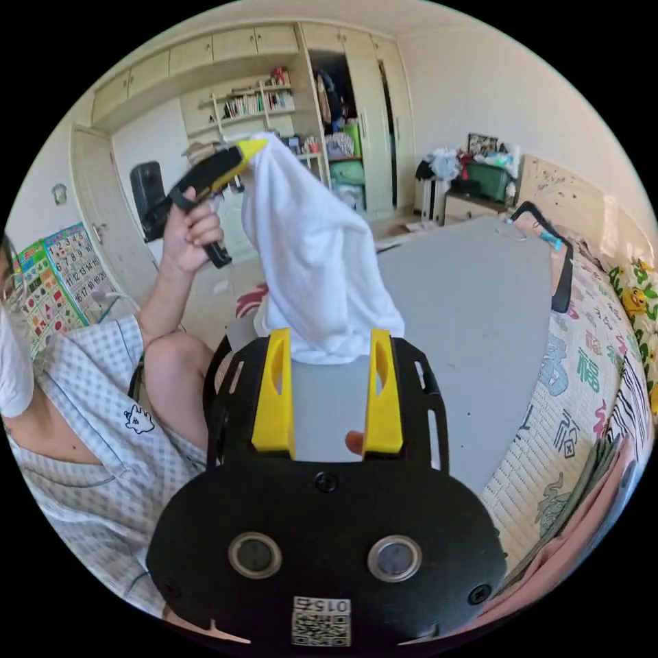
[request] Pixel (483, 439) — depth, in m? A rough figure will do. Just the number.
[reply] 0.18
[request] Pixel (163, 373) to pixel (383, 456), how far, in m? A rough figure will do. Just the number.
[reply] 0.47
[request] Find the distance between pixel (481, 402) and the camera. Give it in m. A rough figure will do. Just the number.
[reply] 0.21
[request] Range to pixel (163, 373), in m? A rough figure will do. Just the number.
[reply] 0.33
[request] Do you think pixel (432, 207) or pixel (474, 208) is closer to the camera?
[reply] pixel (474, 208)
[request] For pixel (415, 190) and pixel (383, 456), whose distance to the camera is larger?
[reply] pixel (415, 190)
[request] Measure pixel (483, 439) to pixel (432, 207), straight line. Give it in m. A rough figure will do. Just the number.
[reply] 2.50
